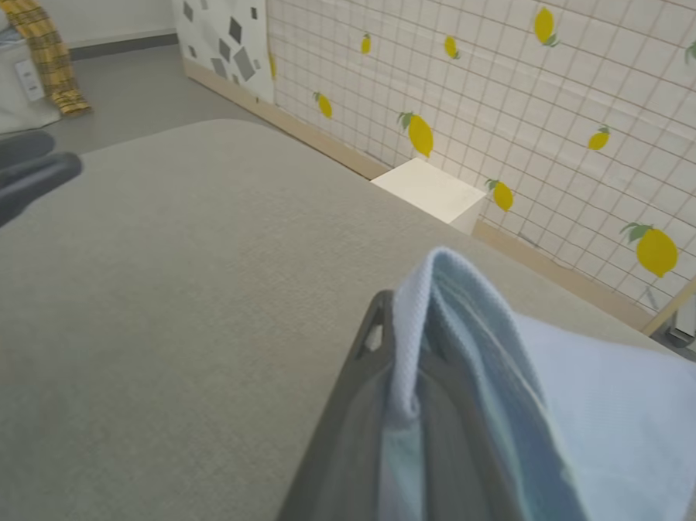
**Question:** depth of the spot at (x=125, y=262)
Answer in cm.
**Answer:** 35.4 centimetres

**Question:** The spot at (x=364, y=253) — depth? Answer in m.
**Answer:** 0.384 metres

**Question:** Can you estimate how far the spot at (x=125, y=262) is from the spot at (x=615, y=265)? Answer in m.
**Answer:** 0.877 metres

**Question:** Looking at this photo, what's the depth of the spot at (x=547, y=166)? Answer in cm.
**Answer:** 77.6 centimetres

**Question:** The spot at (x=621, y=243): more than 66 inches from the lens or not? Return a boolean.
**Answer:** false

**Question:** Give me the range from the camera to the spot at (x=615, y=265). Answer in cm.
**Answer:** 76.9 centimetres

